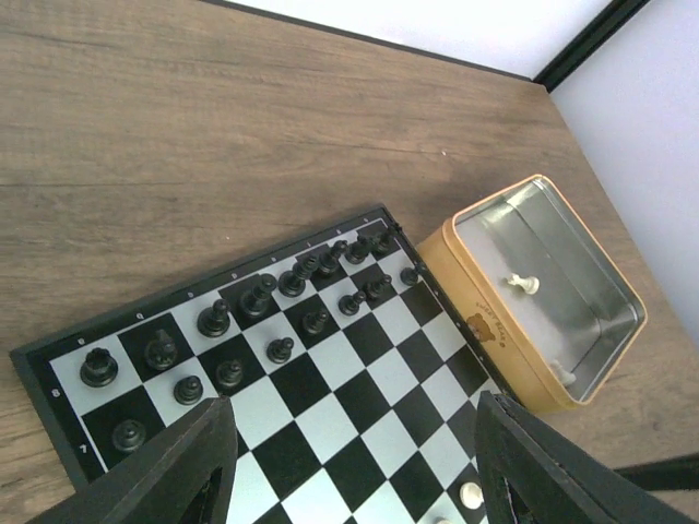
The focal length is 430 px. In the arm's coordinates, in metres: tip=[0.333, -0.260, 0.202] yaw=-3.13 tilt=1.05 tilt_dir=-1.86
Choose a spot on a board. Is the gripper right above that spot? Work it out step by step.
Board: at (355, 428)
Going straight down, the gripper lands at: (204, 483)
Gap right in the picture ≈ 0.086 m
Gap up in the picture ≈ 0.034 m
Picture right, in the arm's axes = (cos(yaw), sin(yaw)) = (cos(-3.13), sin(-3.13)) = (-1.000, -0.012)
Picture up, in the arm's axes = (-sin(yaw), cos(yaw)) = (0.012, -1.000)
Move = gap right · picture right + gap up · picture up = 0.086 · (-1.000, -0.012) + 0.034 · (0.012, -1.000) = (-0.086, -0.035) m
New position = tip + move = (0.333, -0.260) + (-0.086, -0.035) = (0.247, -0.295) m
Distance to move = √((-0.086)² + (-0.035)²) = 0.093 m
Lined up (within 0.02 m)? 0.093 ≥ 0.02, so no
